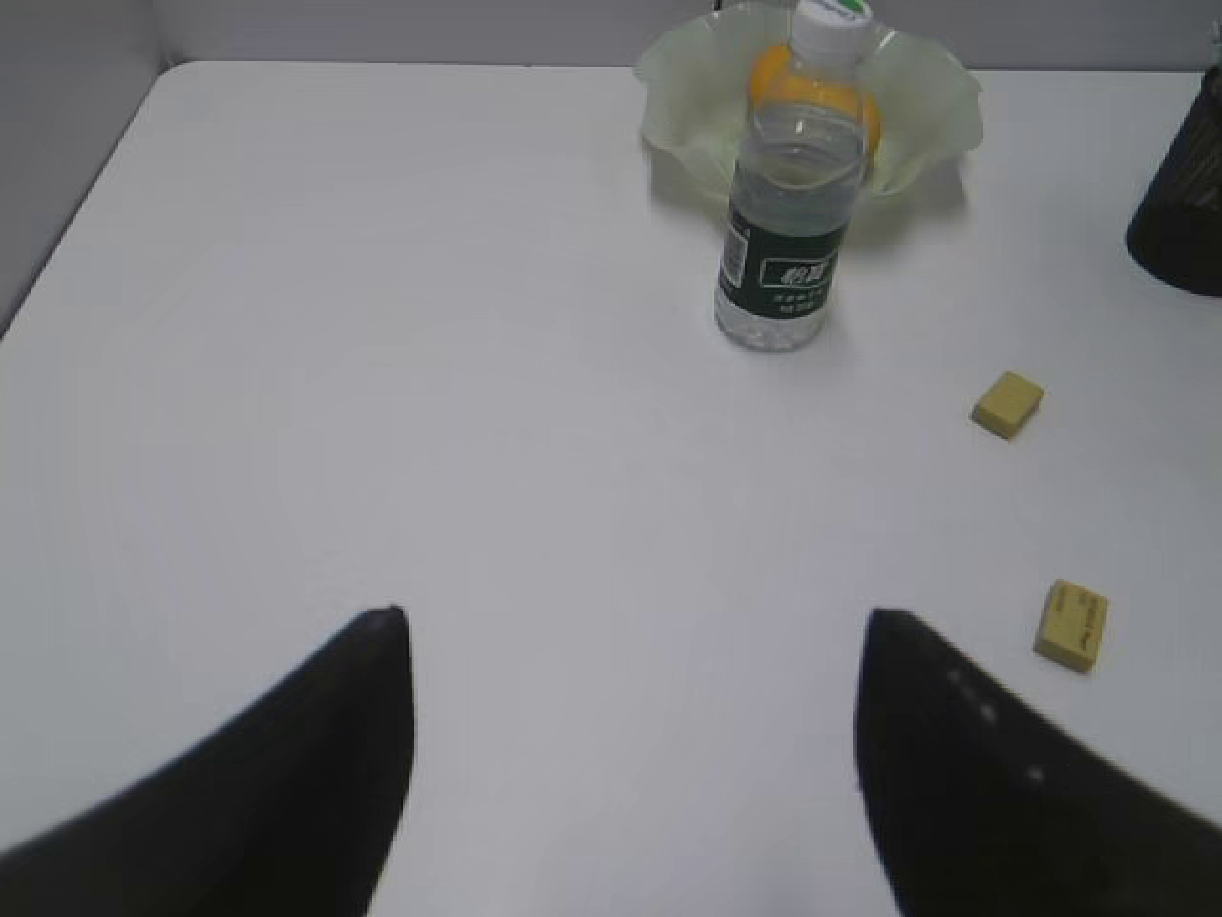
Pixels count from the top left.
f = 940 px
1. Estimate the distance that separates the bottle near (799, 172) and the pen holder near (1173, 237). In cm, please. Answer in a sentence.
The distance is about 25.9 centimeters.
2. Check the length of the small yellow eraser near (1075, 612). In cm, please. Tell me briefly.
About 3.3 centimeters, I think.
